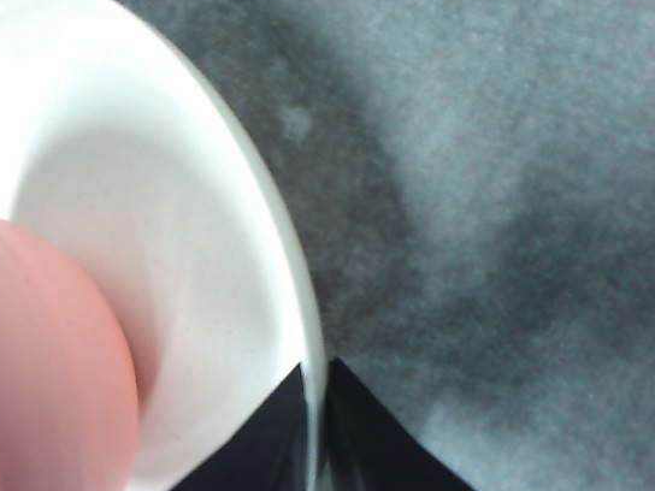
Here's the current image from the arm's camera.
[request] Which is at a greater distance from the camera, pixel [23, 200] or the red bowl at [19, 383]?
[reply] That's pixel [23, 200].
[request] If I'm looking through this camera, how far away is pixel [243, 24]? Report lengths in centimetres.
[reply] 13.3 cm from the camera.
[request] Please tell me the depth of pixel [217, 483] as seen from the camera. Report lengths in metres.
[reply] 0.074 m or so.
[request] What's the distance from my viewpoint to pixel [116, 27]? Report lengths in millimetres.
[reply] Depth: 133 mm.
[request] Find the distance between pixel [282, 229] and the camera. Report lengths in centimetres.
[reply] Roughly 11.3 cm from the viewpoint.
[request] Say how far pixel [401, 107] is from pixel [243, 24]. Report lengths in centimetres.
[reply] They're about 4.6 cm apart.
